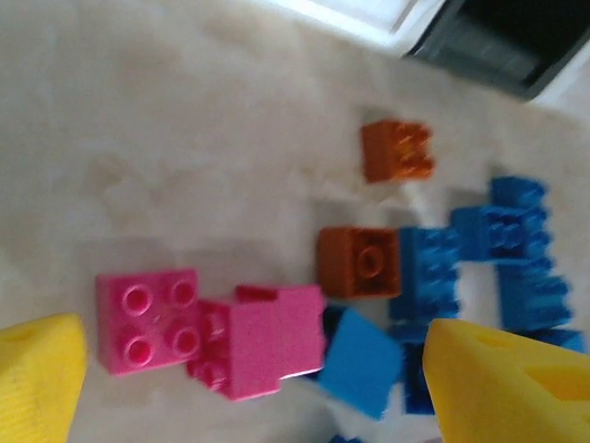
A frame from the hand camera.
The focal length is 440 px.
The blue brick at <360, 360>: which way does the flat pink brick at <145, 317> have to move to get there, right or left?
right
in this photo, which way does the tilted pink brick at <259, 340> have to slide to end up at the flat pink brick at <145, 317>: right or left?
left
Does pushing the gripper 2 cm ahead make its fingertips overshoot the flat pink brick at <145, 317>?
No.
